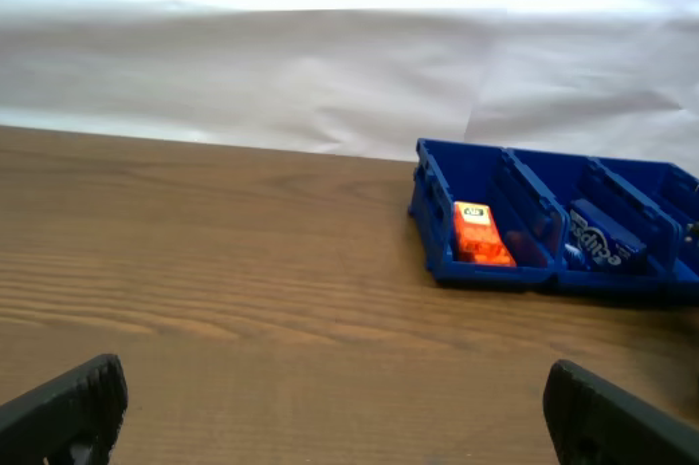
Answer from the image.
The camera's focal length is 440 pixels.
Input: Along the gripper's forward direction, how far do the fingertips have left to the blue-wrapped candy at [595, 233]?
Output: 31.0 cm
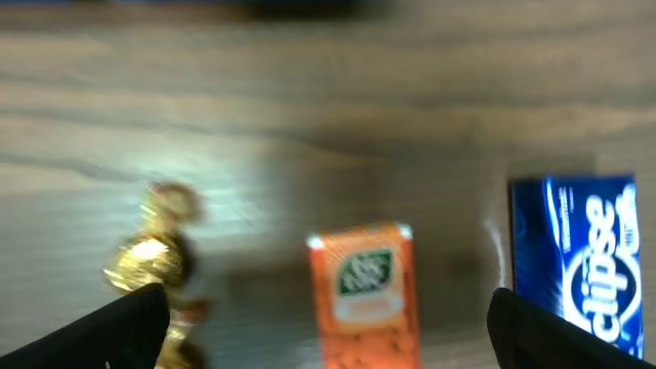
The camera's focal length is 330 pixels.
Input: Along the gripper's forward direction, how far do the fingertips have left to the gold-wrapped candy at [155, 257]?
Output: 2.2 cm
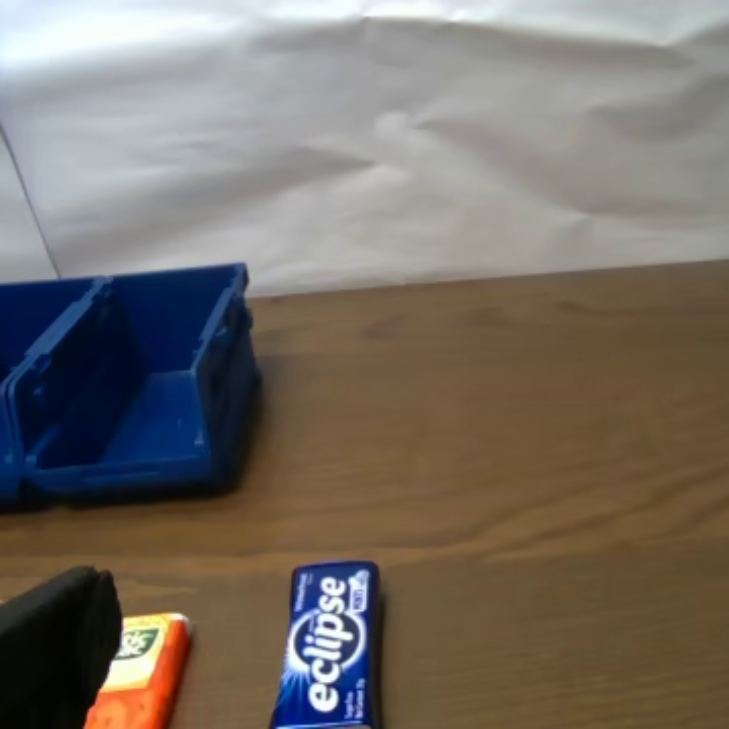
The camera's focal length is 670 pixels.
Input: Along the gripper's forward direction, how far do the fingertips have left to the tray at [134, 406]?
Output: 31.4 cm
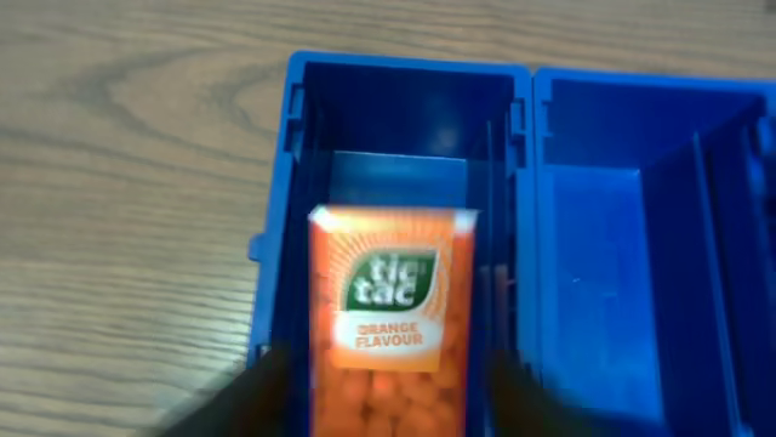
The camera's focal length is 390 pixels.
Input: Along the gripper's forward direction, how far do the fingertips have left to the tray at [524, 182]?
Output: 7.0 cm
